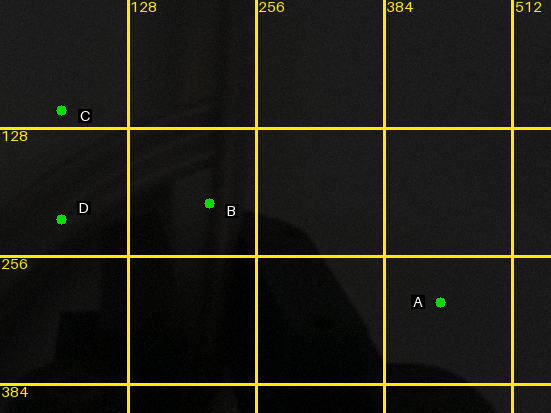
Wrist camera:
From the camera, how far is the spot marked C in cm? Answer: 11.0
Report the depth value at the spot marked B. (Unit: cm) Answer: 9.1
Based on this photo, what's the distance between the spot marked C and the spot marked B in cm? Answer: 3.5
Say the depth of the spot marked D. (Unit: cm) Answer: 8.6
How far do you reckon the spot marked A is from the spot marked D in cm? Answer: 6.0
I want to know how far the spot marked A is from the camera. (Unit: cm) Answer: 11.6
